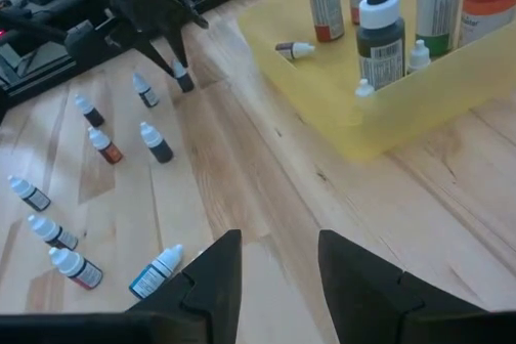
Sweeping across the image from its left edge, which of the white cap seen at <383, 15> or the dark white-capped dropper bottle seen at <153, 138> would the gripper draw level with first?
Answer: the dark white-capped dropper bottle
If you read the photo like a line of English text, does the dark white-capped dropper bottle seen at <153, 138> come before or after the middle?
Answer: before
